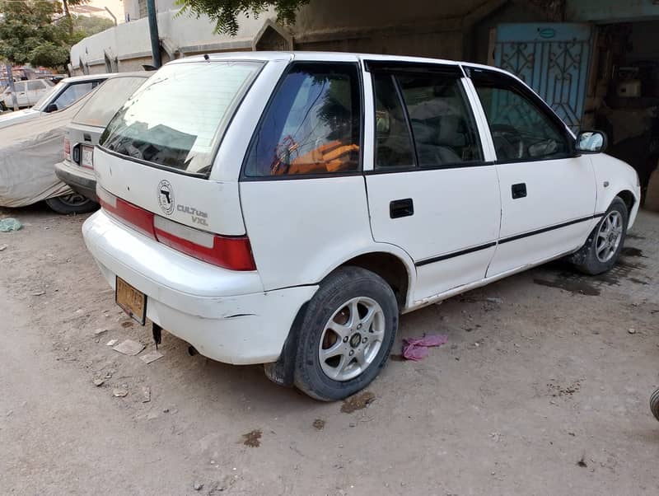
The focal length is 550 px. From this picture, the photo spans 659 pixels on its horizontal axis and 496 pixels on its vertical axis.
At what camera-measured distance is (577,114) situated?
22.4 ft

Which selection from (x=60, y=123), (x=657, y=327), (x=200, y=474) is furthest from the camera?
(x=60, y=123)

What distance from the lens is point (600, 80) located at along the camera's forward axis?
24.7 feet

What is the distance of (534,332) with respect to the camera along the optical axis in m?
3.76

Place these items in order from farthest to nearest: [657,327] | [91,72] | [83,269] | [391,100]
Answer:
[91,72] > [83,269] > [657,327] > [391,100]

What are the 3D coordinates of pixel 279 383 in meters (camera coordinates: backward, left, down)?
(-2.77, 0.25, 0.69)

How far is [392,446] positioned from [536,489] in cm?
66

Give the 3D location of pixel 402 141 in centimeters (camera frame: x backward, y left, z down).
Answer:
(-300, -40, -58)

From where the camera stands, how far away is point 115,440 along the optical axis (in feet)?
8.91

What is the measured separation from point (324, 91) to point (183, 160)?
77 cm

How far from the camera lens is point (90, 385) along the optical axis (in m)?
3.19

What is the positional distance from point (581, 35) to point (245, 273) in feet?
19.2

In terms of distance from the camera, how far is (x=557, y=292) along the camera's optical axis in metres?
4.39

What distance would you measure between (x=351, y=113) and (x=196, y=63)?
0.96 m

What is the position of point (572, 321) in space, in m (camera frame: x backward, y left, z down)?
(-3.90, -1.73, 0.53)

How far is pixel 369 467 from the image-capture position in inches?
99.6

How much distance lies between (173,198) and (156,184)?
0.58 ft

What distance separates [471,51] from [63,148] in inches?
217

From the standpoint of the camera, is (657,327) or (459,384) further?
(657,327)

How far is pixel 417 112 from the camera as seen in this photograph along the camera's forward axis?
122 inches

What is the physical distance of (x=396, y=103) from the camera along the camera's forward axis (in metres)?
3.01

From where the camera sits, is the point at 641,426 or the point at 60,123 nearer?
the point at 641,426

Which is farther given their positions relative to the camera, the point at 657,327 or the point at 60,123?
the point at 60,123
